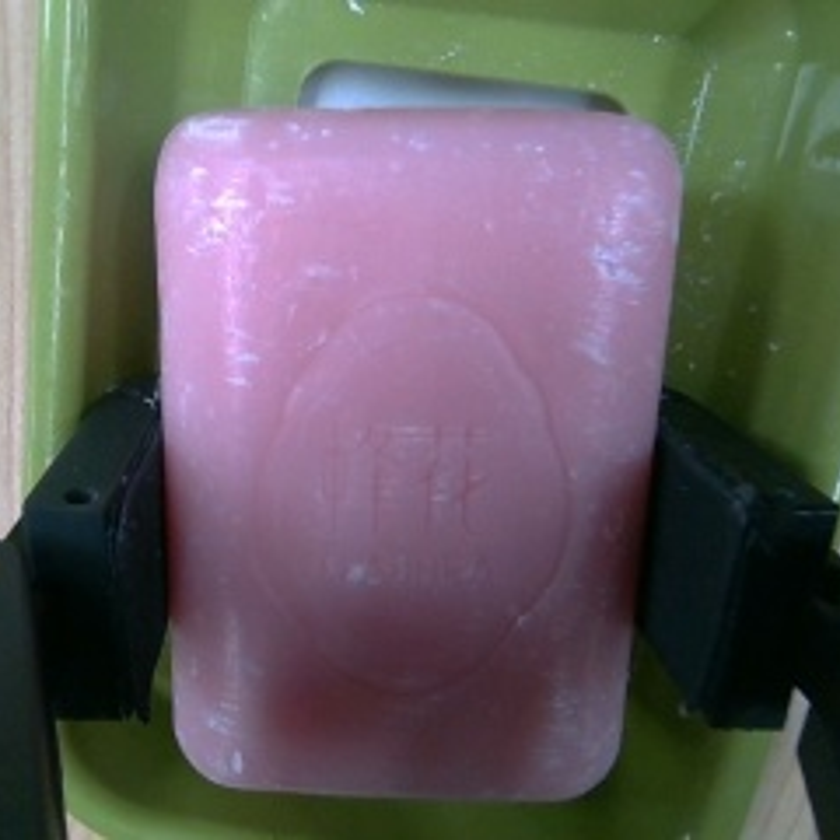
### Would moving the green soap dish near (x=820, y=96) left or right bring it to the horizontal centre of the image?
A) right
B) left
B) left

### is the pink soap bar more than 2cm across
A) Yes
B) No
A) Yes

### Which way must the green soap dish near (x=820, y=96) move to reach the pink soap bar, left or right?
A) left
B) right
A) left

### To land on the green soap dish near (x=820, y=96), should the pink soap bar move up or down on screen?
A) up
B) down
A) up

